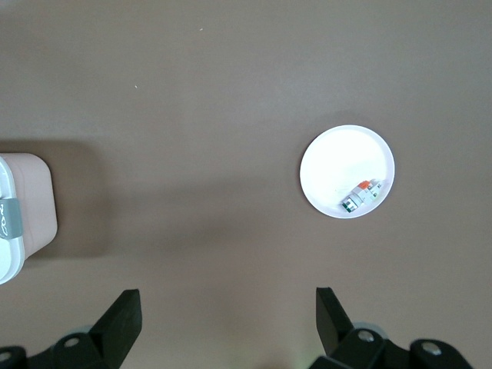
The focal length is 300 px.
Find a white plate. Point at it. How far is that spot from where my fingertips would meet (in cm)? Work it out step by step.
Where the fingertips would meet: pixel (228, 294), depth ≈ 16.4 cm
White plate: pixel (347, 155), depth ≈ 58.6 cm
Forward = object depth − fingertip depth = 58.6 − 16.4 = 42.2 cm
Right of the fingertips ≈ 20.8 cm
Down from the fingertips ≈ -11.9 cm
Total distance = √(forward² + right² + down²) = √(42.2² + 20.8² + (-11.9)²) = 48.5 cm
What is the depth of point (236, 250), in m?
0.633
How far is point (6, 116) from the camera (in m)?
0.598
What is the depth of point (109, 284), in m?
0.657
